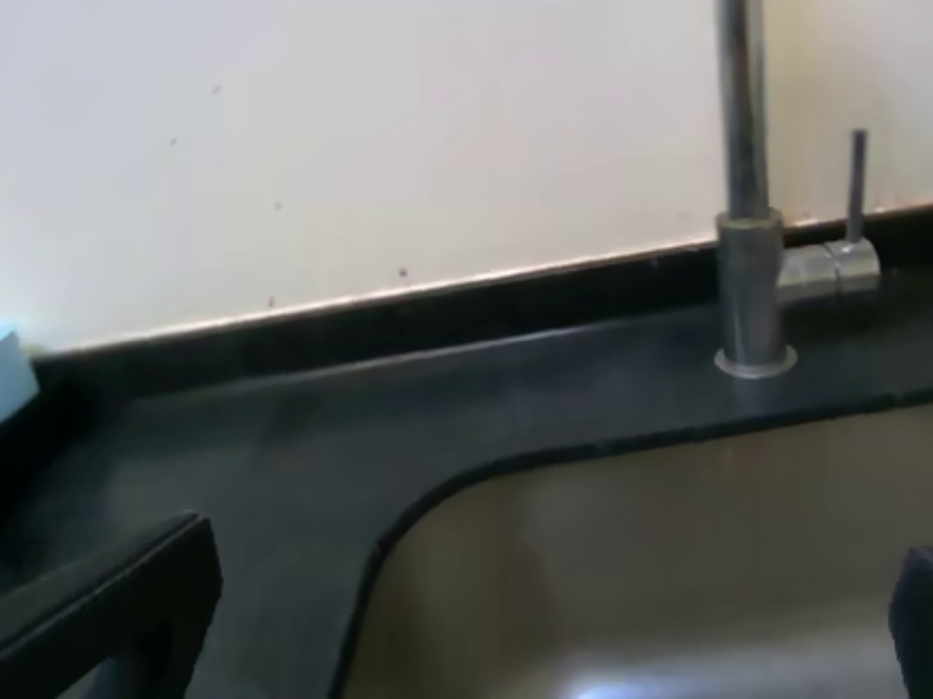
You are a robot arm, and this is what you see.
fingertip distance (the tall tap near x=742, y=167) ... 33 cm.
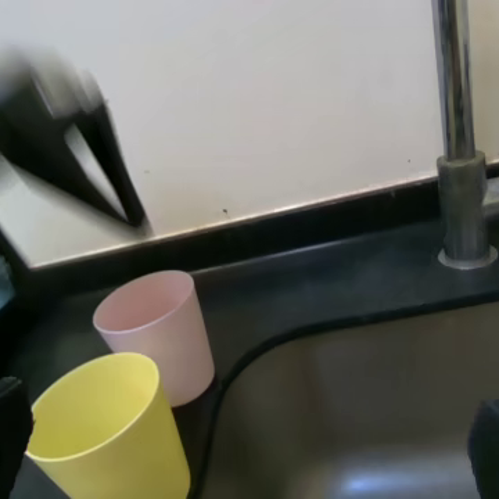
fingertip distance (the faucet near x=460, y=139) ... 34 cm.
